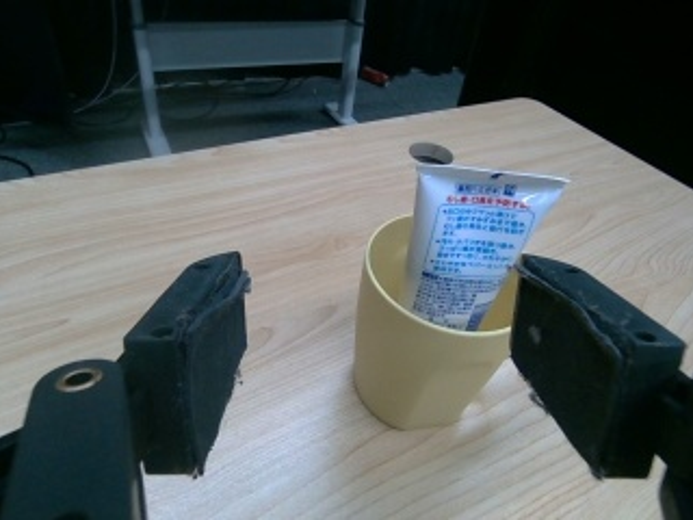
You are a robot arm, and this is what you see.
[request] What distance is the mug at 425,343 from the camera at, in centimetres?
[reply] 20.9 centimeters
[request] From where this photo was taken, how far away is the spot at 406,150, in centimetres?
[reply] 51.3 centimeters
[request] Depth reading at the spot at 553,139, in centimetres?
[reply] 57.8 centimeters
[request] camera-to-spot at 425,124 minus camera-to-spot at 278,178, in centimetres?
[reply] 12.2 centimeters
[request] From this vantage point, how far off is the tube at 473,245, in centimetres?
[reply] 20.3 centimeters
